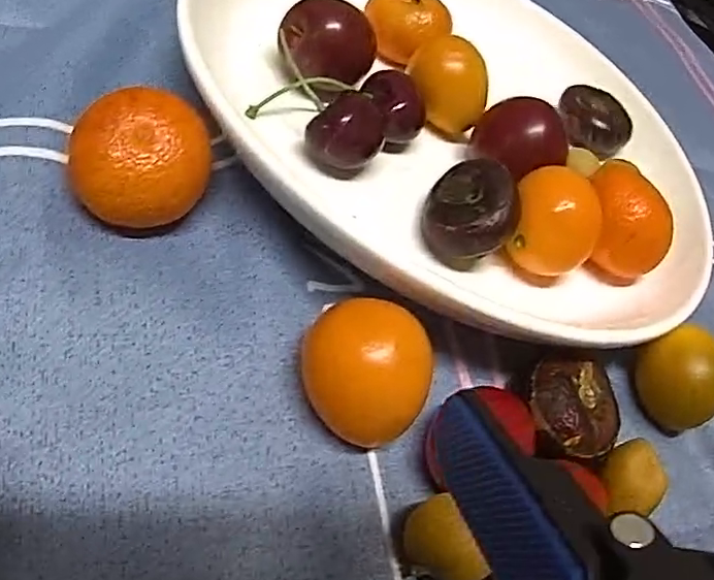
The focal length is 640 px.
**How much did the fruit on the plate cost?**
I can't tell the price of the fruit from a photo.

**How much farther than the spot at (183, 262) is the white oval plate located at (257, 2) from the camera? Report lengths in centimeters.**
7.9 centimetres

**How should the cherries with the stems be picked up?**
Grip them gently, since soft fruit like this bruises easily and the stems can snag.

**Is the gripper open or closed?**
Can't tell from this view

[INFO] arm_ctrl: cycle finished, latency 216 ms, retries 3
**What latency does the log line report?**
216 ms

